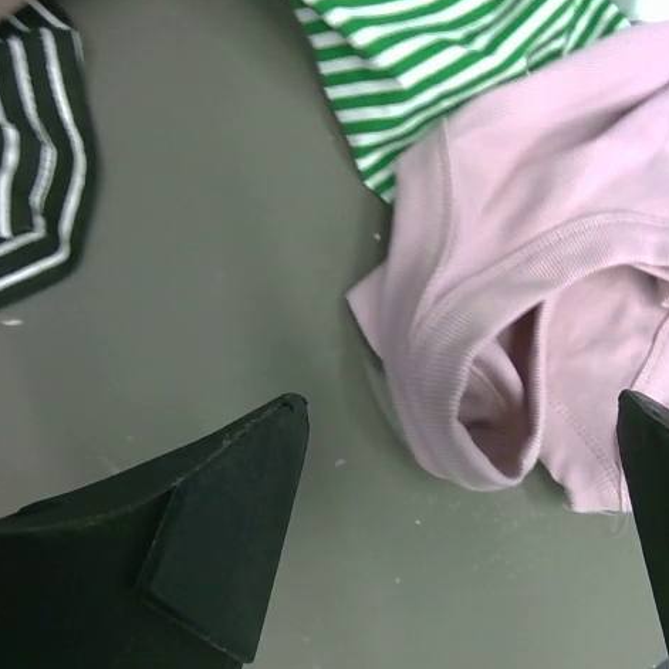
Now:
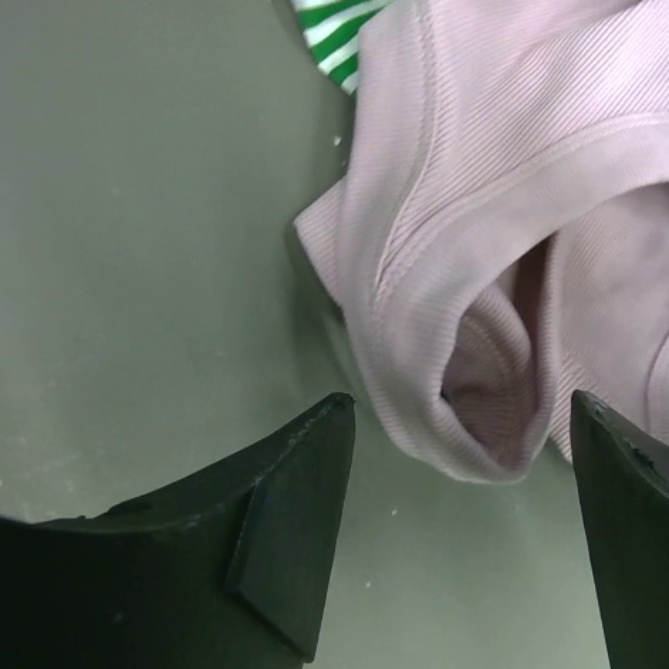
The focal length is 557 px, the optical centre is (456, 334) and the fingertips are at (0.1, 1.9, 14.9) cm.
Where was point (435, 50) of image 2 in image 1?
[450, 173]
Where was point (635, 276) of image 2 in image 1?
[607, 336]
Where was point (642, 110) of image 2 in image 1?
[605, 211]
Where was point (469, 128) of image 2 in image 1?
[477, 227]
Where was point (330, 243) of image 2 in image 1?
[373, 311]
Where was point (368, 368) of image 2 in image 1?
[401, 402]
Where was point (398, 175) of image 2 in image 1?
[424, 261]
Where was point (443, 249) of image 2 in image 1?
[459, 313]
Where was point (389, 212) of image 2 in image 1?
[419, 287]
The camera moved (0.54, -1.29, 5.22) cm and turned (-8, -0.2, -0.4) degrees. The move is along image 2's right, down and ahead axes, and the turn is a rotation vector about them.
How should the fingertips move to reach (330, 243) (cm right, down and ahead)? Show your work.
Match in image 1: (373, 311)
Lens distortion: small
Corrected for the turn = (373, 311) rotated by (8, 0.2, 0.4) degrees = (374, 232)
Disparity in x = 374 - 330 = 44 px
Pixels from centre = 374 - 456 = -82 px
Depth = (focal length * move right - pixels from centre * move ahead) / disparity = (557 * 0.54 - (-82) * 5.22) / 44 = (300.78 - (-428.04)) / 44 = 728.82 / 44 = 16.6 cm
Right of the camera = (x - centre x) * depth / focal length = (330 - 456) * 16.6 / 557 = -3.8 cm
Down from the camera = (y - centre y) * depth / focal length = (243 - 334) * 16.6 / 557 = -2.7 cm
From the fingertips = (right, down, depth) - fingertips = (-3.8, -2.7, 16.6) - (0.1, 1.9, 14.9) = (-3.9, -4.6, 1.7) cm
Between the fingers? no
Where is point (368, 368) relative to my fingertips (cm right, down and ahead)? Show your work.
Match in image 1: (401, 402)
Lens distortion: small
Corrected for the turn = (401, 402) rotated by (8, 0.2, 0.4) degrees = (403, 324)
Disparity in y = 324 - 368 = -44 px
Pixels from centre = 324 - 334 = -10 px
Depth = (focal length * move down - pixels from centre * move ahead) / disparity = (557 * (-1.29) - (-10) * 5.22) / (-44) = (-718.53 - (-52.2)) / (-44) = -666.33 / (-44) = 15.1 cm
Right of the camera = (x - centre x) * depth / focal length = (368 - 456) * 15.1 / 557 = -2.4 cm
Down from the camera = (y - centre y) * depth / focal length = (368 - 334) * 15.1 / 557 = 0.9 cm
From the fingertips = (right, down, depth) - fingertips = (-2.4, 0.9, 15.1) - (0.1, 1.9, 14.9) = (-2.5, -1.0, 0.2) cm
Between the fingers? maybe
